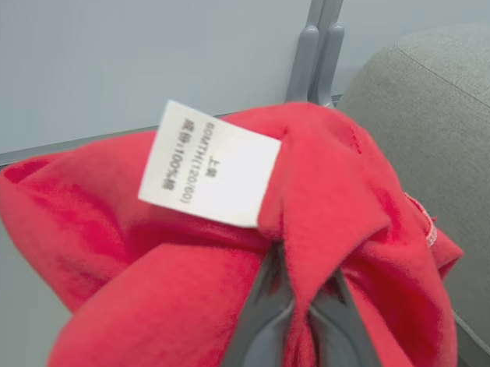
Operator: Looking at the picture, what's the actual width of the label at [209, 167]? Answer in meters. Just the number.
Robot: 0.031
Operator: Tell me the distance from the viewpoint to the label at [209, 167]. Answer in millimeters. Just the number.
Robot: 99
